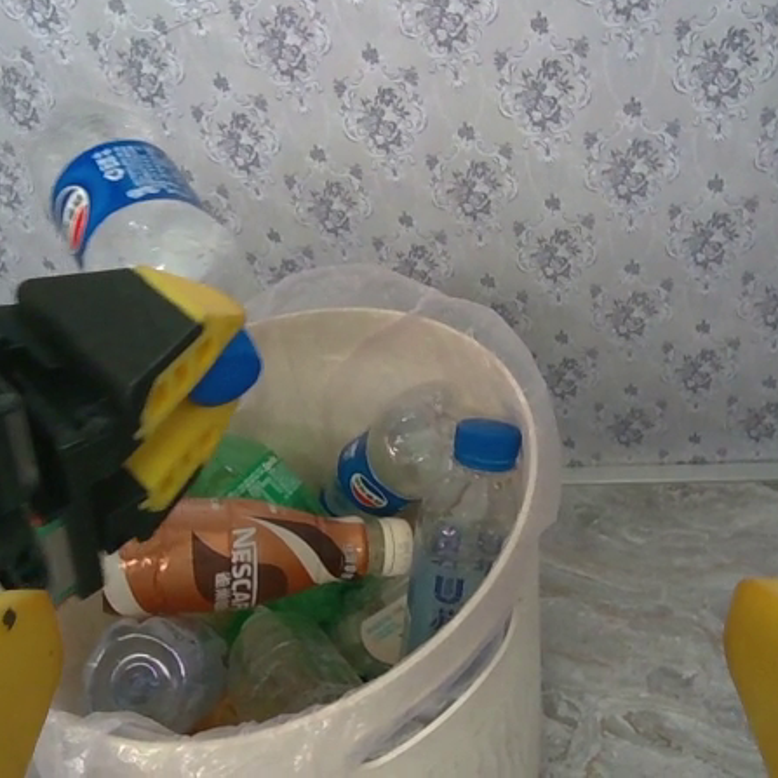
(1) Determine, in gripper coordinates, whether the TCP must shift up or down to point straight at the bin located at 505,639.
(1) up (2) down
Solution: 2
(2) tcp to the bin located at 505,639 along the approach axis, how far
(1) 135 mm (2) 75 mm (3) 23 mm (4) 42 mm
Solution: 1
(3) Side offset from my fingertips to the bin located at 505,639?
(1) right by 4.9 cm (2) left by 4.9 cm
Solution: 1
